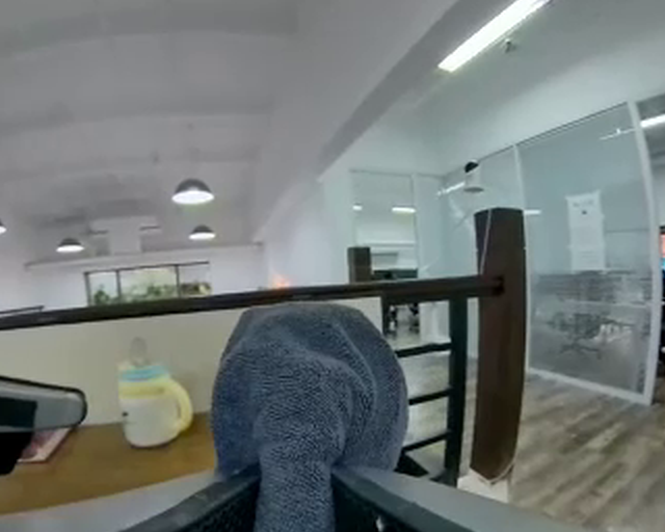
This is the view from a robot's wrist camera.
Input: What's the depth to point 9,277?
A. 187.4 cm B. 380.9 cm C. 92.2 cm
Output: B
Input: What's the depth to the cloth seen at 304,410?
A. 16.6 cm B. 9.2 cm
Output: B
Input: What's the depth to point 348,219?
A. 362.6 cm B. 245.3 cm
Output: A
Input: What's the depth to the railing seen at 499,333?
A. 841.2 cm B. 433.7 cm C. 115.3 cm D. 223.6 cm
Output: C
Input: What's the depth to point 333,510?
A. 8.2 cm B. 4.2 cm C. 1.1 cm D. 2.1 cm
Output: A
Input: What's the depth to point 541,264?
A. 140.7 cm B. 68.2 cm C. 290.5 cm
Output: C
